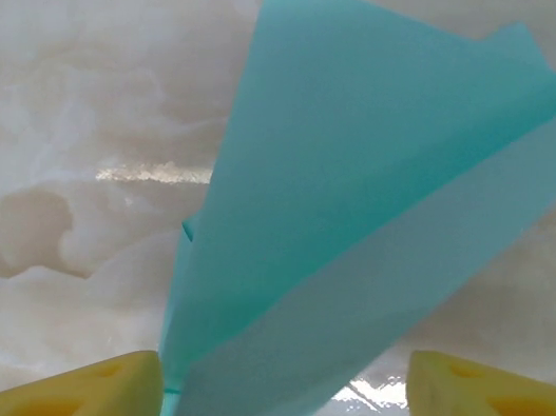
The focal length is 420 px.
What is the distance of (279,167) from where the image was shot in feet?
0.35

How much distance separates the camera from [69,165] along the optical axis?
116mm

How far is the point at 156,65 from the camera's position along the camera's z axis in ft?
0.35

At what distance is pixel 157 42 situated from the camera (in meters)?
0.11

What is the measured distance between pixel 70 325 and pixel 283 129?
0.282ft

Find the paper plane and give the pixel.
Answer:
(366, 189)

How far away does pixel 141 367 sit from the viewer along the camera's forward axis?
0.267ft

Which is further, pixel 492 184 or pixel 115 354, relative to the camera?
pixel 115 354

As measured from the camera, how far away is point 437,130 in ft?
0.32

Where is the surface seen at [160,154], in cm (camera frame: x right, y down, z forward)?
(-3.1, -1.4, 11.1)

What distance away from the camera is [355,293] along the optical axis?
4.20 inches

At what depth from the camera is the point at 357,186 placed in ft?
0.34

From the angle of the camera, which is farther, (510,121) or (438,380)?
(510,121)

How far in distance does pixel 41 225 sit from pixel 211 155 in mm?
55

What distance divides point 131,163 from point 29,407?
0.06m

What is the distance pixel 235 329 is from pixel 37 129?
7.8 centimetres

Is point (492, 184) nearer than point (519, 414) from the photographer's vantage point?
No

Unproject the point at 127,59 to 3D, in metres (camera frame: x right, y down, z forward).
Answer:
(-0.039, -0.039, 0.109)
